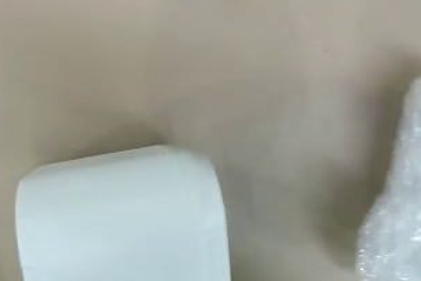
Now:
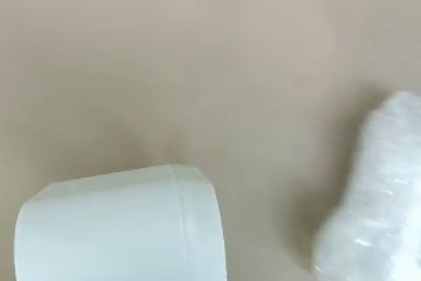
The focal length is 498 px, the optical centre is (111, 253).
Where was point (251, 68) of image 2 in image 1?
[272, 35]
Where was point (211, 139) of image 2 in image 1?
[229, 120]
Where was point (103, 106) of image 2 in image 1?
[99, 86]
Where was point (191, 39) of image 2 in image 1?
[201, 2]
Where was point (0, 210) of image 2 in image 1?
out of view
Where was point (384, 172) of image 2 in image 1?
out of view
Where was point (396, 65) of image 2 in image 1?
out of view
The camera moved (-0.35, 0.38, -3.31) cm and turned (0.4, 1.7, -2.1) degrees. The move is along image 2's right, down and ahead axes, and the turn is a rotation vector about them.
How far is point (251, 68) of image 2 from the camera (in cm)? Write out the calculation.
Same point in image 1: (272, 35)
Lens distortion: too large to triangulate
Estimated depth ~ 19.3 cm
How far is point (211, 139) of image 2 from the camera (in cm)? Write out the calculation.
Same point in image 1: (229, 120)
Lens distortion: too large to triangulate
Estimated depth ~ 20.1 cm
